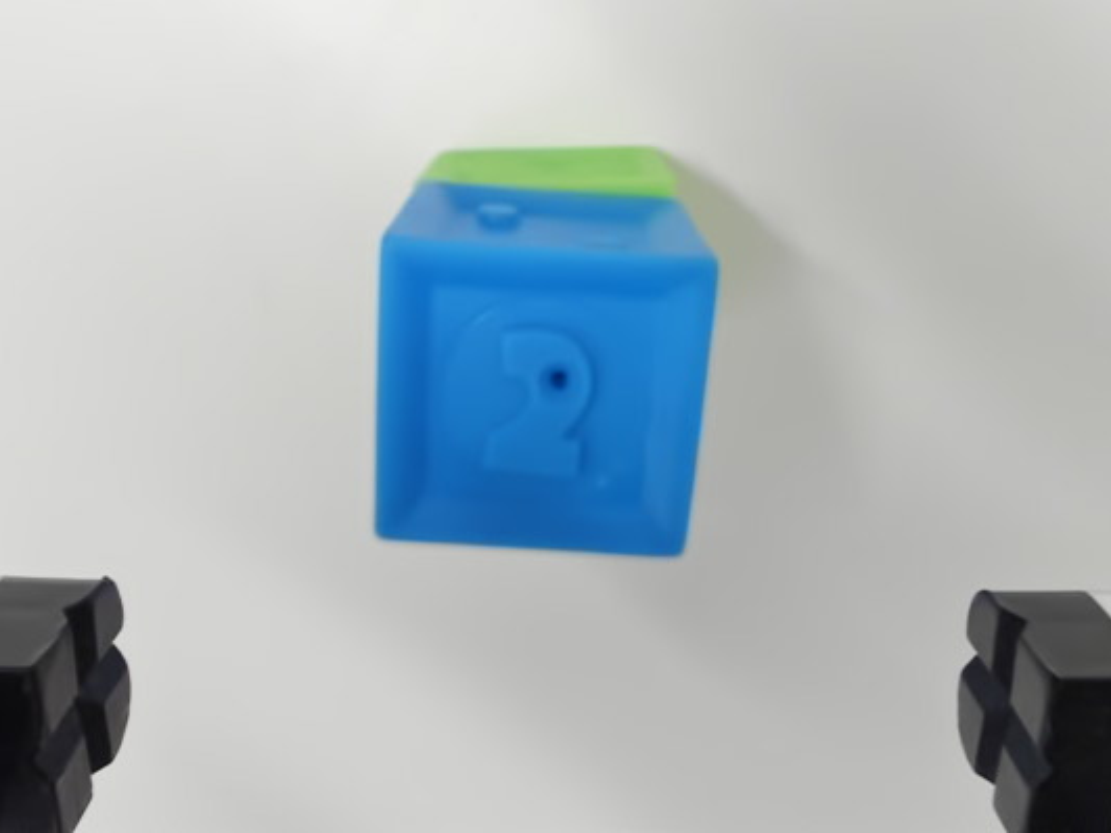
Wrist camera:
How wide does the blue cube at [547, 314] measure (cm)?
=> About 5.4 cm.
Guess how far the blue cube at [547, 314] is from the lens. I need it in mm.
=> That's 171 mm.
